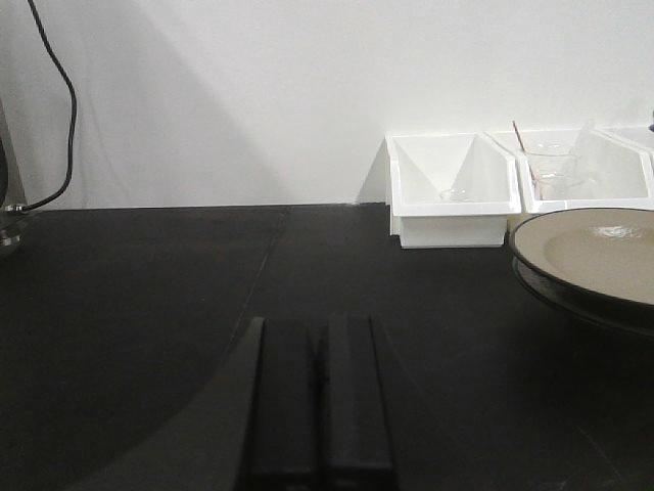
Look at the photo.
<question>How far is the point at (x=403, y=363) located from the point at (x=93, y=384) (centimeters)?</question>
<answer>27</answer>
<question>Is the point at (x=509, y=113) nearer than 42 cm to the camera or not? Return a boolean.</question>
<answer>false</answer>
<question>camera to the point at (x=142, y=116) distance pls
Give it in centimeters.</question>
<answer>86</answer>
